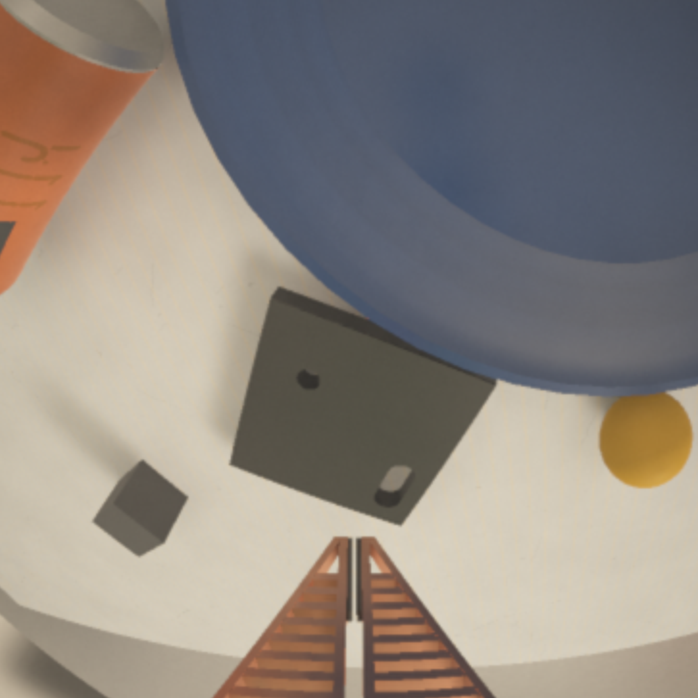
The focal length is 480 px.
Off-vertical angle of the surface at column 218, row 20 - 58°
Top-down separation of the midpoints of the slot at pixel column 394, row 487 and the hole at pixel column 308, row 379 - 0.07m
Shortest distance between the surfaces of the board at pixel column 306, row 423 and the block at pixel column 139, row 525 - 0.06m
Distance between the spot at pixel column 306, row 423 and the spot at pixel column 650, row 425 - 0.14m
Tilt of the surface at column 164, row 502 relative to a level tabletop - 90°
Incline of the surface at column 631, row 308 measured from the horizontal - 26°
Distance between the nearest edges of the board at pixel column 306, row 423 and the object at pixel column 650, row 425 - 0.05m
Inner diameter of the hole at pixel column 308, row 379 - 0.01m
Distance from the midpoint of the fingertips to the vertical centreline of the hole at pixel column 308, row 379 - 0.03m
